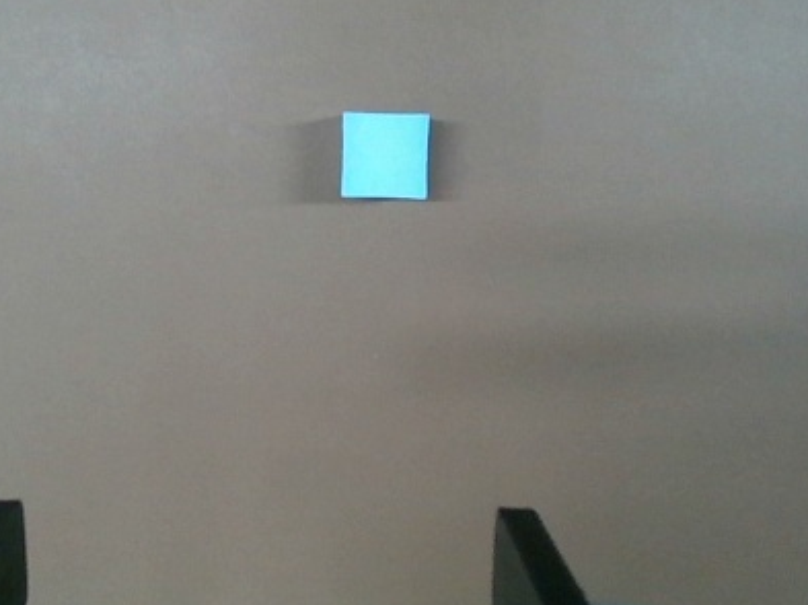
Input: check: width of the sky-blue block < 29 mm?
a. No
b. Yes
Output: a. No
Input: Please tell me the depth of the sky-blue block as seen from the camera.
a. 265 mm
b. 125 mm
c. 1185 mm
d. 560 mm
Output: d. 560 mm
